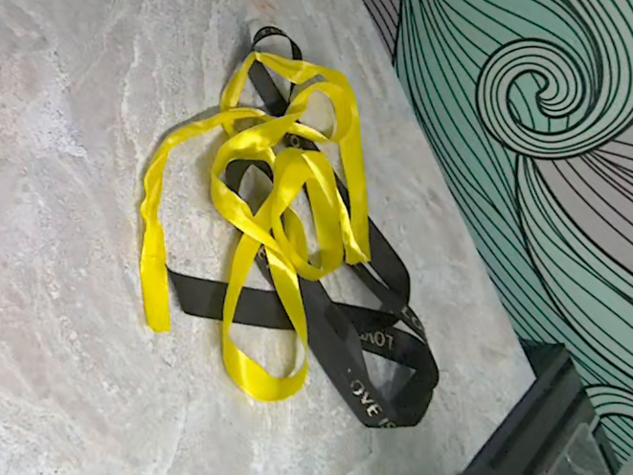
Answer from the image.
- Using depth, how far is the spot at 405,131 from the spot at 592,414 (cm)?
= 32.5
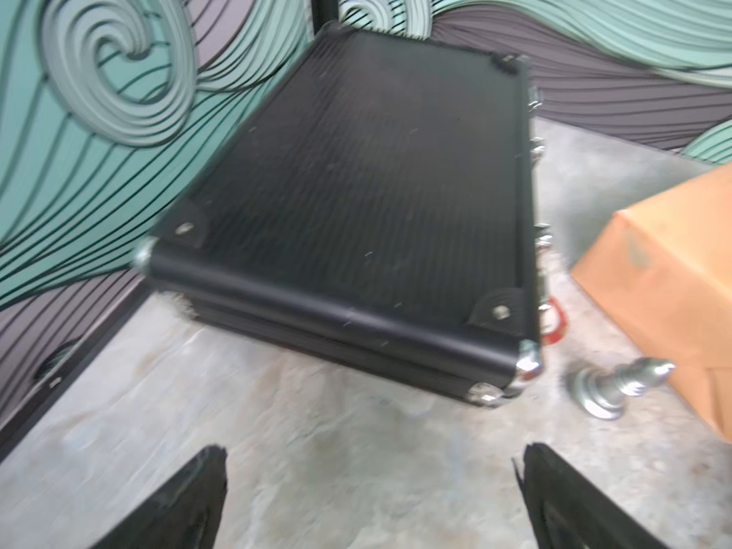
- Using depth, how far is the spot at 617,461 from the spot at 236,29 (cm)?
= 42.3
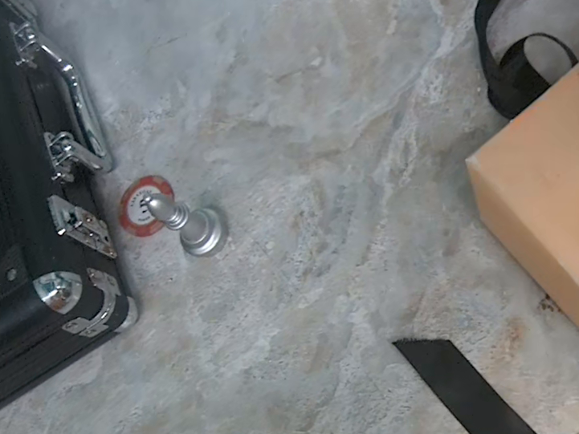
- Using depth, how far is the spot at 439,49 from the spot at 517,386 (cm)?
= 20.5
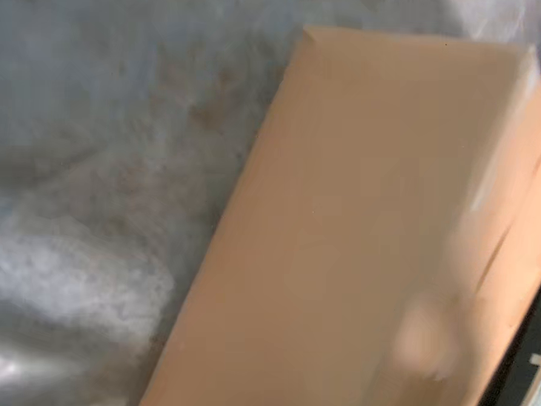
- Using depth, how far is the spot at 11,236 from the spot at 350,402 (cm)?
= 7.4
